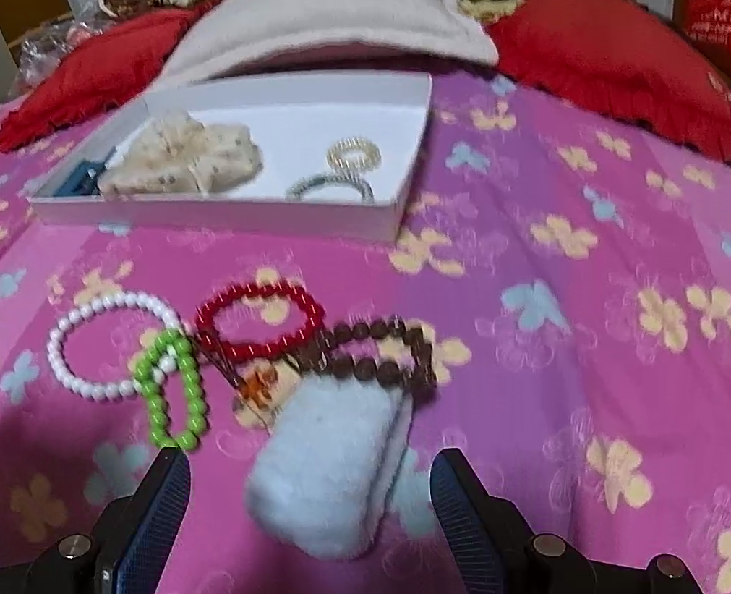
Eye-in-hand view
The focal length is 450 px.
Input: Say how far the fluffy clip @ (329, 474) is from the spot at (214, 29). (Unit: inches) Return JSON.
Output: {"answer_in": 21.5}
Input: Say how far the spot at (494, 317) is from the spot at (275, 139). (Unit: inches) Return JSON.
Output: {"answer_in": 10.2}
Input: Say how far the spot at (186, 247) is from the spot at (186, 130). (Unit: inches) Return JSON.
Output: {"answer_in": 4.8}
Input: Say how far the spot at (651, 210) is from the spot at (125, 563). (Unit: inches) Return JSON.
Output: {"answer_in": 14.5}
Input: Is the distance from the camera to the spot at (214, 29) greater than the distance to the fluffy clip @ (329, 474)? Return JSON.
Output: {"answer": true}
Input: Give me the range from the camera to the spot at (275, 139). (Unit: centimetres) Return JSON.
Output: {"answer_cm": 38.1}
